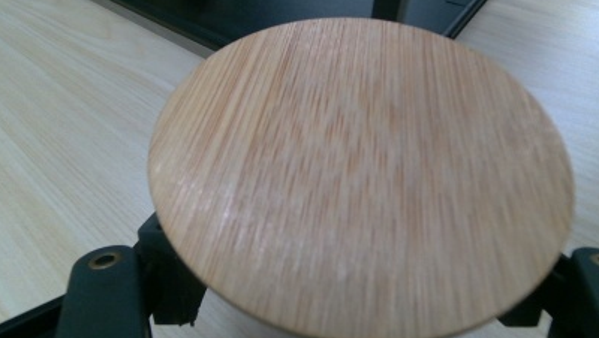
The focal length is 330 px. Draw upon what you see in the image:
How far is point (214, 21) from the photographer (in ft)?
0.746

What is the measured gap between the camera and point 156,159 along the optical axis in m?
0.070

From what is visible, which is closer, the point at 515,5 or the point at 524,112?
the point at 524,112

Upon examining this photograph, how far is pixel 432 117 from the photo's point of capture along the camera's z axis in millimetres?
76

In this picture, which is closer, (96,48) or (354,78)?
(354,78)

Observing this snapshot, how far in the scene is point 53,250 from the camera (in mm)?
139

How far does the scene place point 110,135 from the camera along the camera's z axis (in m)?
0.178

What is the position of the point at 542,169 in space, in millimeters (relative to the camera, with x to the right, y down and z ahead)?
(51, 0, 67)

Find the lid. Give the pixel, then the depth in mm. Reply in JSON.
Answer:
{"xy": [360, 175], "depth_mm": 66}

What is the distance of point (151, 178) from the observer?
0.221 ft

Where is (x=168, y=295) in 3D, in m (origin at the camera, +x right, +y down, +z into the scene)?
(-0.032, 0.031, 0.080)

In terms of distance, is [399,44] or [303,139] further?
[399,44]

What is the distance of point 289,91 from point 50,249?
0.131 m

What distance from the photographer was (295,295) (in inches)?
2.07

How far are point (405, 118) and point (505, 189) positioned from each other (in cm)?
2.5

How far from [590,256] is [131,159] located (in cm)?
18.1

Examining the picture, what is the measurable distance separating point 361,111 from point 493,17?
23.7 cm

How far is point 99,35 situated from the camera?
23.9 cm
